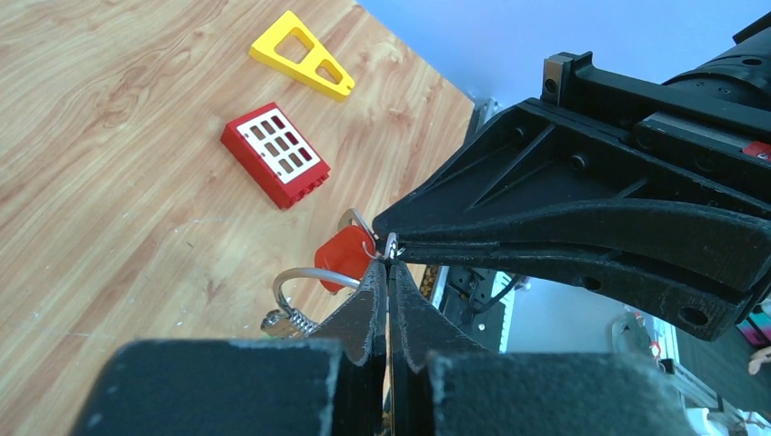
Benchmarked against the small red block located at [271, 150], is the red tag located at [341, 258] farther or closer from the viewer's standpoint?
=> closer
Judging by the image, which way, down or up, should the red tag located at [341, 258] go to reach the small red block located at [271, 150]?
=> up
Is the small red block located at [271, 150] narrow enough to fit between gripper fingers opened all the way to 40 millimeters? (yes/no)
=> no
